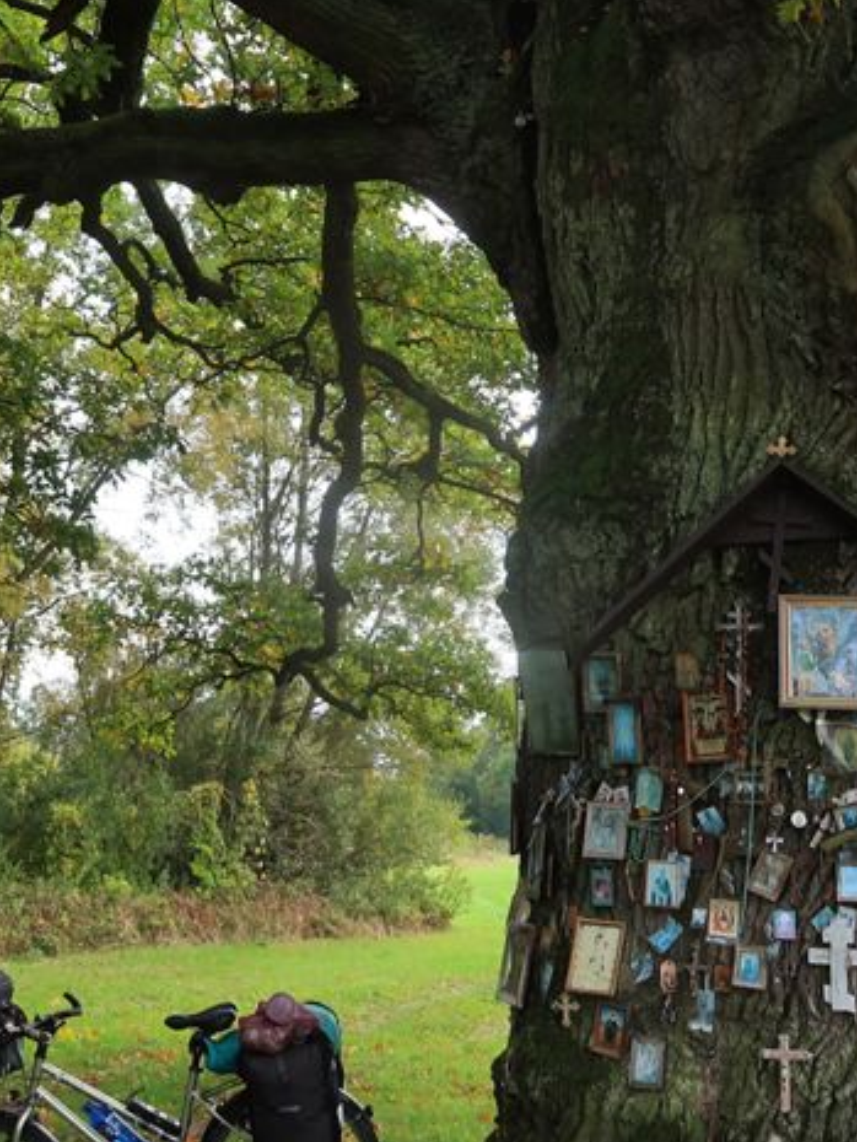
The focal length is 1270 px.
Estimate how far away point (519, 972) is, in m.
4.832
